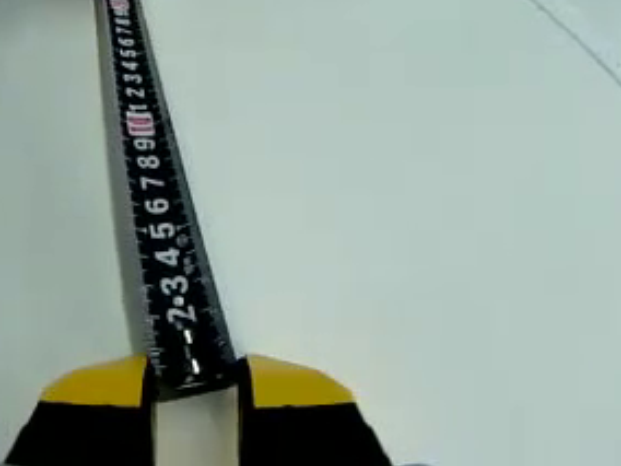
Please report the distance between the lens and point (383,456).
a: 2.6 cm
b: 7.8 cm
c: 1.5 cm
d: 4.5 cm
b

I'd like the distance from the camera to point (173,252).
a: 14.3 cm
b: 10.2 cm
a

Point (143,173) and point (519,101): how much farther off is the second one?
a: 38.4 cm
b: 9.0 cm
c: 14.6 cm
d: 23.7 cm
b

Point (180,22) closer than 50 cm to the lens?
a: Yes
b: No
a

how far between point (173,252) and point (180,22)
a: 7.4 cm
b: 31.3 cm
c: 15.3 cm
c

Estimate the camera's range to point (447,222).
a: 5.2 cm
b: 18.8 cm
c: 9.9 cm
b

